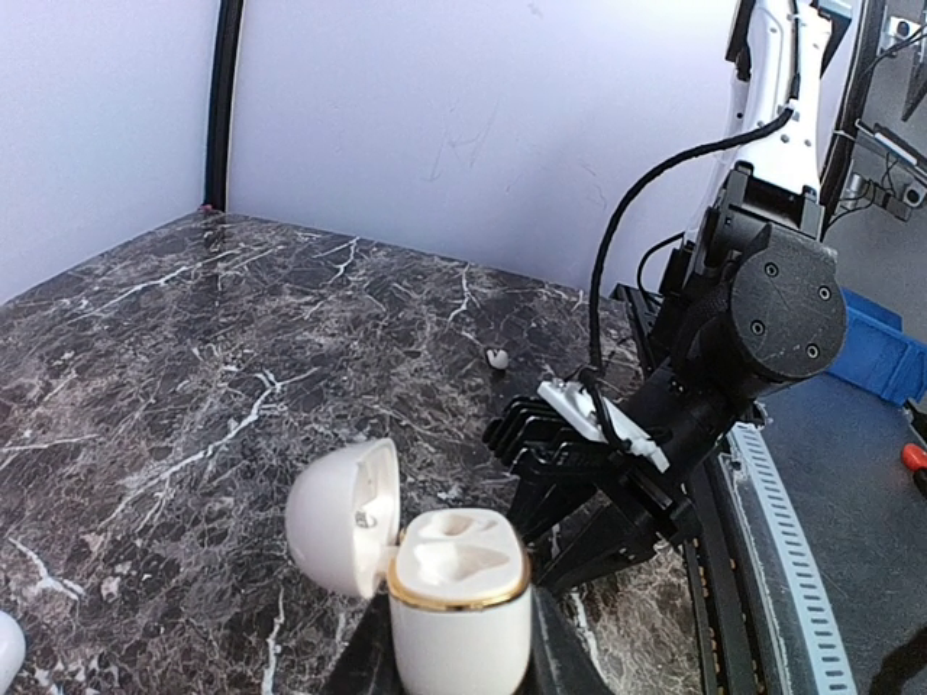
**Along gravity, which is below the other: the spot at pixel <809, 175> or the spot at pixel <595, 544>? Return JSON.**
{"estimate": "spot at pixel <595, 544>"}

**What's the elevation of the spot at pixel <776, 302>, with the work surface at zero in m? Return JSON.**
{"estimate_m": 0.194}

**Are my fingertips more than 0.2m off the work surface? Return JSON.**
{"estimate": false}

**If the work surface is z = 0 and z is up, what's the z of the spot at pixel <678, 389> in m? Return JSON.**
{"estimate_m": 0.123}

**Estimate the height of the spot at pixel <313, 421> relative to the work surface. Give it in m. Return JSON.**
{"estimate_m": 0.000}

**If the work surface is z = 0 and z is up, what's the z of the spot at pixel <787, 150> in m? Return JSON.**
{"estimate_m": 0.263}

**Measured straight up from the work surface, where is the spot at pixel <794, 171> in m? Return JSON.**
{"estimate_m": 0.251}

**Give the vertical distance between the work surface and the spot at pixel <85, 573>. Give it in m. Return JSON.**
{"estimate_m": 0.000}

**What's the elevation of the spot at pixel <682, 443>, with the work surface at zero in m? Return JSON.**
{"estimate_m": 0.105}

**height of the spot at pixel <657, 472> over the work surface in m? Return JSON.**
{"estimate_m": 0.096}

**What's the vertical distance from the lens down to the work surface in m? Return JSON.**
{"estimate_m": 0.241}

